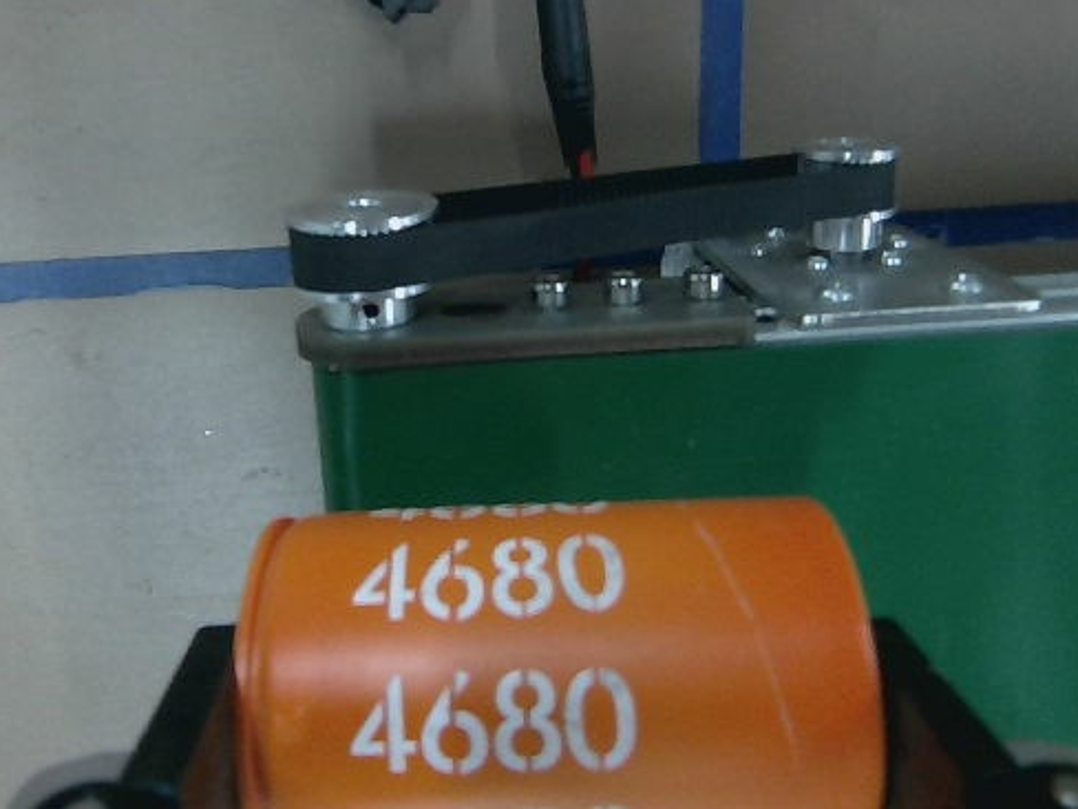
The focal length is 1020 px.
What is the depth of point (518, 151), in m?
0.24
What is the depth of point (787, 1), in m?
0.24
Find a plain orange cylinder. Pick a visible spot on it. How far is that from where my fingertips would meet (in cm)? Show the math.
Where the fingertips would meet: at (538, 650), depth ≈ 16.0 cm
Plain orange cylinder: at (537, 655), depth ≈ 12.9 cm
Ahead = object depth - fingertip depth = 12.9 - 16.0 = -3.1 cm
Right of the fingertips ≈ -0.2 cm
Down from the fingertips ≈ -1.0 cm
Total distance = √(ahead² + right² + down²) = √((-3.1)² + (-0.2)² + (-1.0)²) = 3.3 cm
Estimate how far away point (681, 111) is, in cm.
24.4
